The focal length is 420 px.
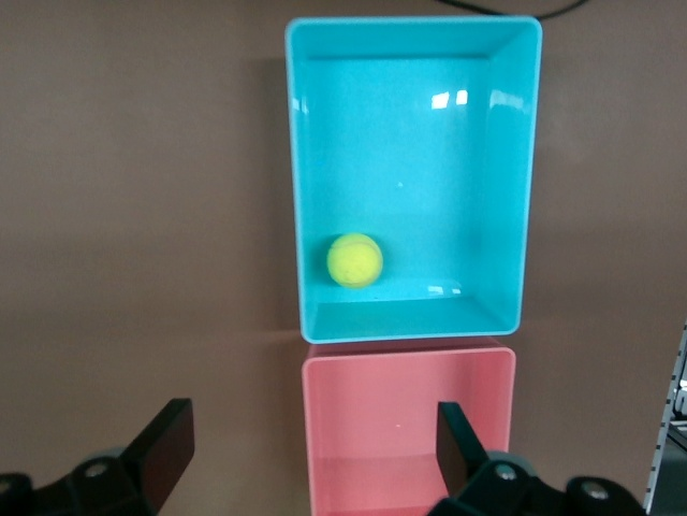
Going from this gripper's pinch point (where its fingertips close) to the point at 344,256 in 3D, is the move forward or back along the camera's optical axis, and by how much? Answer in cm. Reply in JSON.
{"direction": "forward", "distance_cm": 30.6}

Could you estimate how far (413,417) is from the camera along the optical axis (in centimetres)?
58.1

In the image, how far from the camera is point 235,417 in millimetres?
565

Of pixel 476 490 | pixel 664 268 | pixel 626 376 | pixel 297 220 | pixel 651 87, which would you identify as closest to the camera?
pixel 476 490

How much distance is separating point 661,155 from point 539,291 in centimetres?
22.0

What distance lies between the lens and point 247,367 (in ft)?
1.799

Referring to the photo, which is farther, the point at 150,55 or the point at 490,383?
the point at 490,383

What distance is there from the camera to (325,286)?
529mm

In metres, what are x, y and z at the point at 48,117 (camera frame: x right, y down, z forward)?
(-0.333, -0.159, 0.461)

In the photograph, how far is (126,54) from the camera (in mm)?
449

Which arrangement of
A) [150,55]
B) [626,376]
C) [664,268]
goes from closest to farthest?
[150,55]
[664,268]
[626,376]

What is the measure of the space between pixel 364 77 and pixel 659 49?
0.343 metres

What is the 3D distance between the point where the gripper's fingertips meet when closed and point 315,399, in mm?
398

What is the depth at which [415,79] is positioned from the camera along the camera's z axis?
47.1cm

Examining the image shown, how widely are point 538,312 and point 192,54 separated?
525 mm

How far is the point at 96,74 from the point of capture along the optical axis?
1.485 ft

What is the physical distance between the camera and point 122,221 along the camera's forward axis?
493 millimetres

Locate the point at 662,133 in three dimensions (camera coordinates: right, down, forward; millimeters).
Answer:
(384, -153, 499)

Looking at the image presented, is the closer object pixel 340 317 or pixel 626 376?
pixel 340 317

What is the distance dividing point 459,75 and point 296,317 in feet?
1.148

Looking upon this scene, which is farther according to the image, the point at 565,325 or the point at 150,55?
the point at 565,325

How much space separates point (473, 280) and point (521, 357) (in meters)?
0.134

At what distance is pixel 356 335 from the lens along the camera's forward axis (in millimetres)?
444

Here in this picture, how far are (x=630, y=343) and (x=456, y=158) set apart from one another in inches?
14.13

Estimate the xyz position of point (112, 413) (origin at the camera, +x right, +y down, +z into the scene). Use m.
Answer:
(-0.315, 0.206, 0.553)

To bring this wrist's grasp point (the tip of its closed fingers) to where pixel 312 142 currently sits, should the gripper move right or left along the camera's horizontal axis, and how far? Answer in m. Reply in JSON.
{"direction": "left", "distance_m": 0.028}

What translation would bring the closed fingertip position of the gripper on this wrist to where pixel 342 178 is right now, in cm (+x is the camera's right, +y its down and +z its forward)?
(0.7, -15.6, 33.1)
